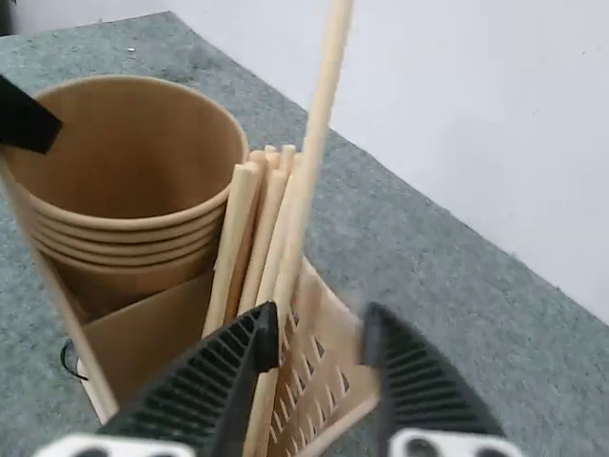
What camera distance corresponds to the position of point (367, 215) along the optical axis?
39.5cm

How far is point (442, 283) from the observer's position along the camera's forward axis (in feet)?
1.207

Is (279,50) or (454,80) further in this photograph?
(279,50)

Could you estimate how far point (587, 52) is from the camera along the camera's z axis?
13.58 inches

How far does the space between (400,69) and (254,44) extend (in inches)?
7.57

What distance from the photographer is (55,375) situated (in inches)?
9.76

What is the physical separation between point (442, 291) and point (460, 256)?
0.047 meters

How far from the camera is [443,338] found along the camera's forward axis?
33.5cm

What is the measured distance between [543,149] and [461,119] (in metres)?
0.083

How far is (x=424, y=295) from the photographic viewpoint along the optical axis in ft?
1.165

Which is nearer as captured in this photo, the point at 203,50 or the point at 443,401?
the point at 443,401

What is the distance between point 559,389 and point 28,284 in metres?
0.388

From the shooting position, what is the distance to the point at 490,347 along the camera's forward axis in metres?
0.341

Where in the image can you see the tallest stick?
(318,124)

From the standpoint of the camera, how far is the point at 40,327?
0.262m

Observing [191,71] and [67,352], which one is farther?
[191,71]

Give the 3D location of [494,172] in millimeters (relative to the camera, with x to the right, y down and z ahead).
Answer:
(185, -58, 439)

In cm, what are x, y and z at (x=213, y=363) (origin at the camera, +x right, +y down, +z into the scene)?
(-2.3, 3.1, 9.9)
